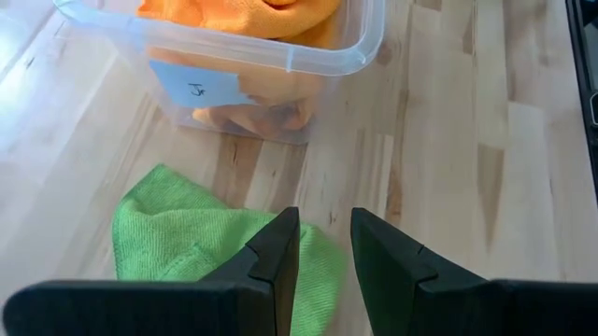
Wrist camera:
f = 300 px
[request] Need to align with the green cloth seen at (x=179, y=233): what's my horizontal and vertical correction? Roughly is fine.
[reply] Left by 4 inches, then down by 3 inches.
[request] To point the jaws dead-on at the orange cloth seen at (x=293, y=21), how much should they move horizontally and vertically in the gripper's own frame? Roughly is fine.
[reply] Left by 1 inch, then up by 3 inches.
[request] How much reach is still needed along the approach axis to get level with the orange cloth seen at (x=293, y=21)? Roughly is fine.
[reply] 6 inches.
[request] what's the forward distance to the green cloth seen at (x=179, y=233) from the fingertips along the gripper's pointing direction
Roughly is fine.
[reply] 4 inches.
